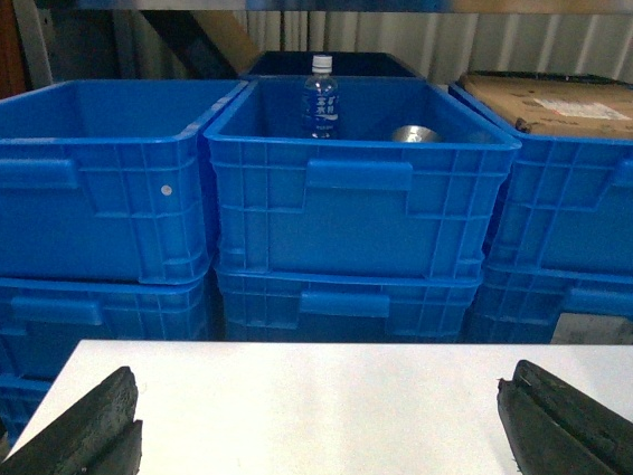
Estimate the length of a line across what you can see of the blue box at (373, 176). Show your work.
Real size ≈ 29.1 cm
Edges: (216, 172), (503, 180)
Size in the image = √((503 - 216)² + (180 - 172)²) = 287 px
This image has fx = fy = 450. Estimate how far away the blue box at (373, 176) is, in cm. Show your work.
Distance from the camera = focal length × real size / size in the image = 450 × 29.1 / 287 = 45.6 cm
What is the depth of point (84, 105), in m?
0.763
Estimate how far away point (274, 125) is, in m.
0.822
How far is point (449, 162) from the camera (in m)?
0.441
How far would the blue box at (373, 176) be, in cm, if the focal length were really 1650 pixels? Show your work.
Distance from the camera = focal length × real size / size in the image = 1650 × 29.1 / 287 = 167.3 cm
